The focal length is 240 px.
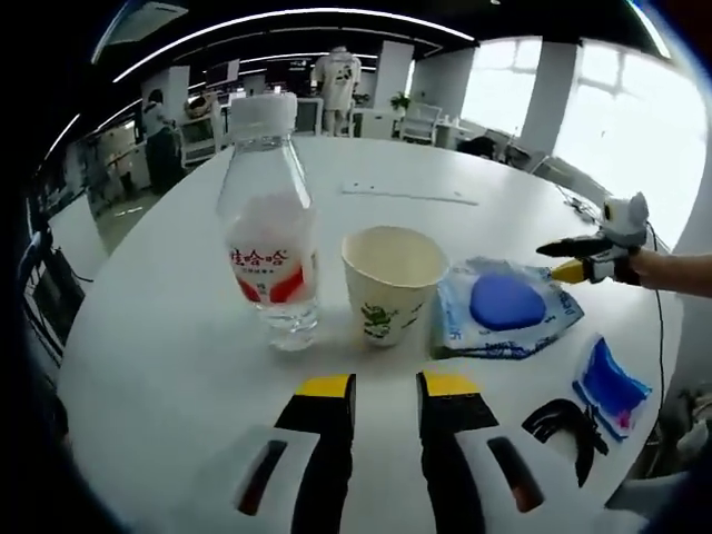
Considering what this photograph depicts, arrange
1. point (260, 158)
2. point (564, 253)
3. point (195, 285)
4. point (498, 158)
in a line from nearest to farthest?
point (260, 158) → point (195, 285) → point (564, 253) → point (498, 158)

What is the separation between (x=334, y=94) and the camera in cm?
180.6

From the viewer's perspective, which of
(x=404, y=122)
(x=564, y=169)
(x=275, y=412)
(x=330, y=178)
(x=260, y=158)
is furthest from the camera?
(x=404, y=122)

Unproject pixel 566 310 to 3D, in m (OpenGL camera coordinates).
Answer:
(0.237, -0.046, -0.226)

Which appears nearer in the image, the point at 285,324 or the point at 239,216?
the point at 239,216

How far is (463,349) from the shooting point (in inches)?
7.42

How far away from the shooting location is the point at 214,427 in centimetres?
11.1

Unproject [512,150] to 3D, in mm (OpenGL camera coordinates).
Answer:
(1483, 1380, -2059)

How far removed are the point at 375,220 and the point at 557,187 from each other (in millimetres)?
1316

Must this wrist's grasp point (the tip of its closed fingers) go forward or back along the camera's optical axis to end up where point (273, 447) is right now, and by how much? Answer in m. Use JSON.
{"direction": "back", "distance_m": 0.072}

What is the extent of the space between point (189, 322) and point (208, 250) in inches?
4.55

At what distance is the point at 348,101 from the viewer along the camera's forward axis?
1973 mm

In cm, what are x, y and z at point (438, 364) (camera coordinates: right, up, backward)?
(5.0, -7.6, -18.4)

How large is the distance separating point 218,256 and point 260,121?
22.9 cm

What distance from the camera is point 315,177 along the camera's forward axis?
1.486ft

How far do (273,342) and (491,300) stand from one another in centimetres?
21.4

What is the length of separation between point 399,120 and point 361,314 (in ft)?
10.246

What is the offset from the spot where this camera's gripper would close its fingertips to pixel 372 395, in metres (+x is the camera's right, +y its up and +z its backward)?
(-0.003, -0.039, -0.034)

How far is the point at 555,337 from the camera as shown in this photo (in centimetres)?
21.7

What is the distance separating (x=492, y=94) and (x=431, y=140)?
1.429 m

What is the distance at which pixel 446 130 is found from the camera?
261.7cm

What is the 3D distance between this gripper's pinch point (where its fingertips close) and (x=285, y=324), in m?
0.069

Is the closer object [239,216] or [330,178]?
[239,216]

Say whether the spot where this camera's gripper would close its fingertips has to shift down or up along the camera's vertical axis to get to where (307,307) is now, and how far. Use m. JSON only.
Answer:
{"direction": "up", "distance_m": 0.029}

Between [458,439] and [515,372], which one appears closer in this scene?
[458,439]

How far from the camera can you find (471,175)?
0.649m

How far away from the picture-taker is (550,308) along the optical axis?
0.235m
